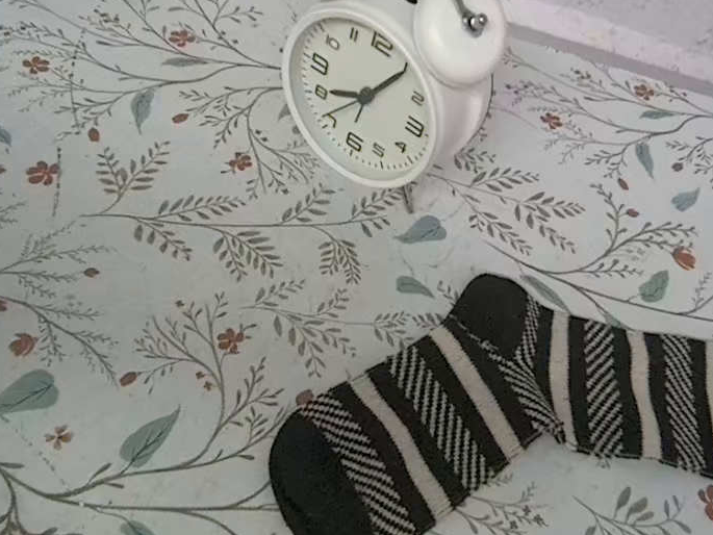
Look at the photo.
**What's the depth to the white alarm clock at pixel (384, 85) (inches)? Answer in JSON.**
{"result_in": 14.8}

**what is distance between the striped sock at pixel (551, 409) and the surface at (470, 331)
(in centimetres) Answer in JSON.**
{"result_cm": 5.7}

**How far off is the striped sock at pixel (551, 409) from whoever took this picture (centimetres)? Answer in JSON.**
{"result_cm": 36.4}

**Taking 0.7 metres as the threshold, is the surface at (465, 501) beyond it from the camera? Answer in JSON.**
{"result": false}

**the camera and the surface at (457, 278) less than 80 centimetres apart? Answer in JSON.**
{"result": true}

